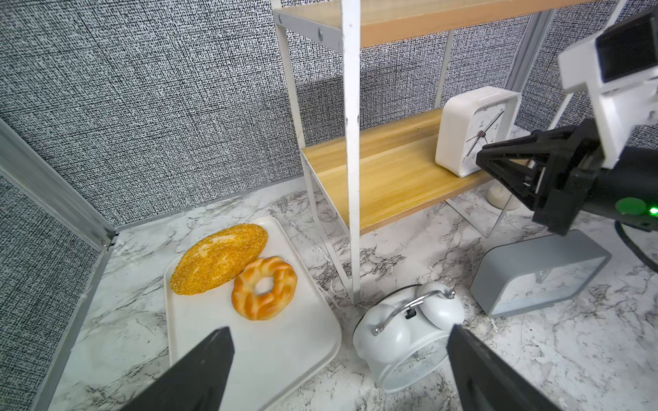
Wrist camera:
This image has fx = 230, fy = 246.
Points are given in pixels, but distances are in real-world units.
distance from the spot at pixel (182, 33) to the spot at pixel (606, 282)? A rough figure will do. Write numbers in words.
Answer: Eight hundred sixteen millimetres
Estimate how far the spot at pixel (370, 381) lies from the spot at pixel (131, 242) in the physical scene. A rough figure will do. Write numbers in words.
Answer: Five hundred twenty-seven millimetres
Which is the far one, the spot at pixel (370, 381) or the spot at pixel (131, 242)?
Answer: The spot at pixel (131, 242)
